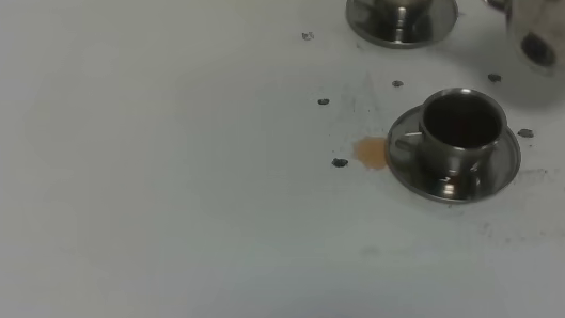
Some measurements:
Width of the spill at [370, 149] please. I need it in millimeters. Digits only.
Answer:
22
